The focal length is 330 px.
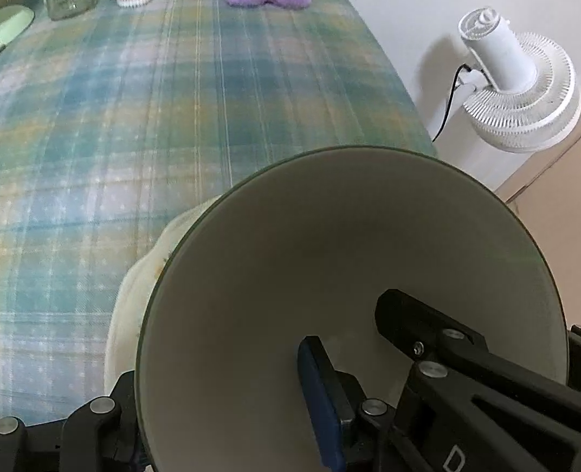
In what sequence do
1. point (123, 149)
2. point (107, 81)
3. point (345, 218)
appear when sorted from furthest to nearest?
point (107, 81) > point (123, 149) > point (345, 218)

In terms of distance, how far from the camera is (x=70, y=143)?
23.3cm

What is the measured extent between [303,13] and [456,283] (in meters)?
0.42

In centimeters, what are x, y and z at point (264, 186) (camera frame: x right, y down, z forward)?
(-0.7, -1.4, 9.4)

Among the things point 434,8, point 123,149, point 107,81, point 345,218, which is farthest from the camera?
point 434,8

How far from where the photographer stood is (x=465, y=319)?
11.4cm

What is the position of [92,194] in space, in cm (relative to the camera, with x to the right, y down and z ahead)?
(-14.7, -3.3, 21.7)

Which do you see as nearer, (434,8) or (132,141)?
(132,141)

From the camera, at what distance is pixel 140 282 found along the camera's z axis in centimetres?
15.9

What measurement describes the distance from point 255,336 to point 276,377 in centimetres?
1.8

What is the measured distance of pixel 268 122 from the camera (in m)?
0.28

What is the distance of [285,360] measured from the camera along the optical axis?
115 mm

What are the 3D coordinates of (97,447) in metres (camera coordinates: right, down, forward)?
(-0.041, 0.047, 0.053)

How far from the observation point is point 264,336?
11.0 centimetres

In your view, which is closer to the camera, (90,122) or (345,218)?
(345,218)

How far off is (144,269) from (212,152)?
0.407 ft

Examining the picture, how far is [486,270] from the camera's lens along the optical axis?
106mm

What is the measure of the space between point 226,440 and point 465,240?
0.337 ft

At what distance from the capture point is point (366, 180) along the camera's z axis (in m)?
0.11

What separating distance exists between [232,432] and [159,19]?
440 mm

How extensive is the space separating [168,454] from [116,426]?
1.6 cm

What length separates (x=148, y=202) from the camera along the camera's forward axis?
22.4 centimetres

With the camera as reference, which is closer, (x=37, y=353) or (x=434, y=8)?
(x=37, y=353)
